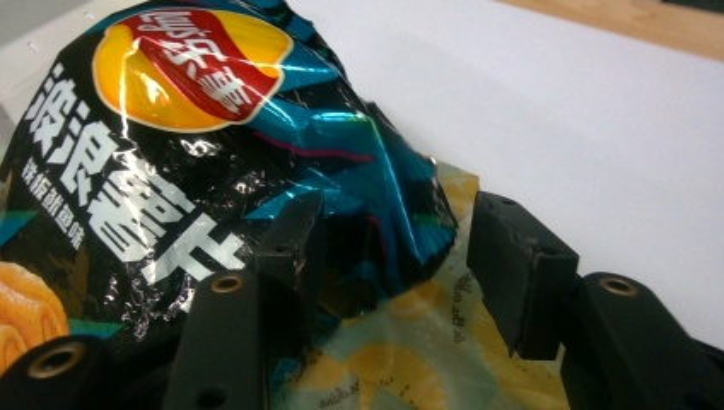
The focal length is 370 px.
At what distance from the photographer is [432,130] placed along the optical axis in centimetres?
22.8

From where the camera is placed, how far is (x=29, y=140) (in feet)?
0.36

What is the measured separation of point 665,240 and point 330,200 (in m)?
0.16

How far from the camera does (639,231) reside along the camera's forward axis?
17.1 cm

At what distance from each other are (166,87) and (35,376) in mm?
71

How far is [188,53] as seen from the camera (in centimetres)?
9.6

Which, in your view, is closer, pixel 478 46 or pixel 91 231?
pixel 91 231

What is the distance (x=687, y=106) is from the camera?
20.4 centimetres

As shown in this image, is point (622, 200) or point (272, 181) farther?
point (622, 200)

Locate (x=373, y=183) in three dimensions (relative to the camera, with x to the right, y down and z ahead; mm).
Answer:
(4, -6, 106)

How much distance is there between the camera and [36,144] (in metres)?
0.11

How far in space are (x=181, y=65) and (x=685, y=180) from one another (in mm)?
224

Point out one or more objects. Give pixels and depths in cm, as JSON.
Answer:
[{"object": "shiny blue-and-black crisp bag", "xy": [197, 146], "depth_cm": 9.7}]

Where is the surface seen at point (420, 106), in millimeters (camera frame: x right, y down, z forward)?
(39, -65, 241)

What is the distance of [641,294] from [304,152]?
79 mm

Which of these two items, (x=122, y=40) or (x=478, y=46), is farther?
(x=478, y=46)

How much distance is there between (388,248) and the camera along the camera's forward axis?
0.366 ft

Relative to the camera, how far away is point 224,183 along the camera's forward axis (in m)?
0.10
